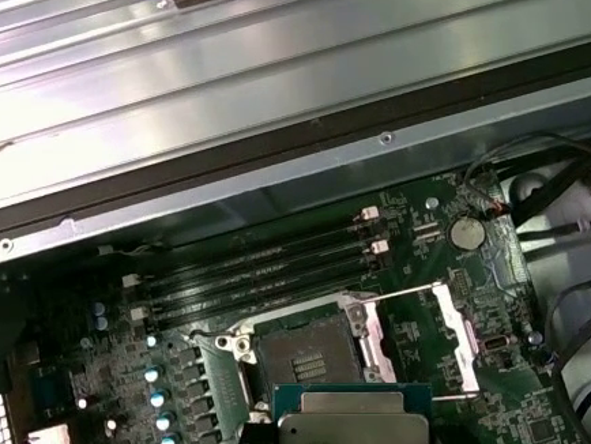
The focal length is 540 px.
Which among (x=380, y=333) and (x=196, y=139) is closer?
(x=380, y=333)

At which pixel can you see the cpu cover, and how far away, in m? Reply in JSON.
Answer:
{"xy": [463, 341], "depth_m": 0.314}

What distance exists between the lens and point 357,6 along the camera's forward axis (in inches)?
14.59

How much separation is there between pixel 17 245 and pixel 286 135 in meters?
0.102

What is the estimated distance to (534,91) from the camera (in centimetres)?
18.3

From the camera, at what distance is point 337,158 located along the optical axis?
0.186 meters

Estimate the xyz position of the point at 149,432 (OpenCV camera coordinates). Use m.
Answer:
(-0.088, 0.126, 0.327)

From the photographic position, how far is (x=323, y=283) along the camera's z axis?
1.075 feet

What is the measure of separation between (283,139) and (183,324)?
0.183 meters

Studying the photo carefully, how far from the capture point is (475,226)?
32.1 centimetres

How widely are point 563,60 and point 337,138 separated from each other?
0.275 feet

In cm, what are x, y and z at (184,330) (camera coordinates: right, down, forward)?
(-6.7, 6.6, 33.1)

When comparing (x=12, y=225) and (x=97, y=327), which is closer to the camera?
(x=12, y=225)

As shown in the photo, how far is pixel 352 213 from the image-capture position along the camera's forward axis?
0.329 meters

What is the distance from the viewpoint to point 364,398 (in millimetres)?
151

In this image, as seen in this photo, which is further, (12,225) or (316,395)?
(12,225)

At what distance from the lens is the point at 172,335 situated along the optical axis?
331 mm

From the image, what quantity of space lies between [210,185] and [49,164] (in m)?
0.235
